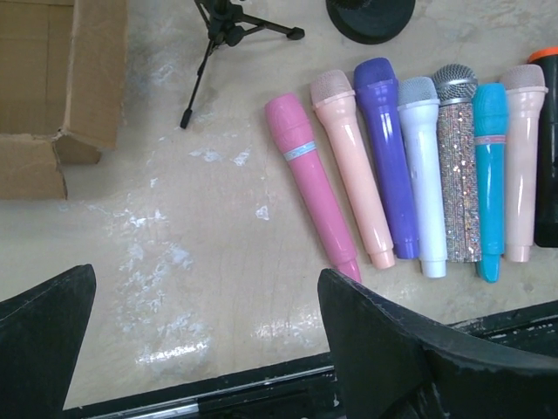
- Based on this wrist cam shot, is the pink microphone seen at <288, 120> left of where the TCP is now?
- nope
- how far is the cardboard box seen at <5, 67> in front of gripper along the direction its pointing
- 325mm
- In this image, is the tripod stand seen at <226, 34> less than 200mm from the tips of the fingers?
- nope
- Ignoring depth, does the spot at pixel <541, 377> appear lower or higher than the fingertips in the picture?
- lower
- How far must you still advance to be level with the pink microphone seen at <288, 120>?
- 267mm
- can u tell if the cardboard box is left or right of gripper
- left
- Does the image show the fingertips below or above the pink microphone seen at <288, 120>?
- below
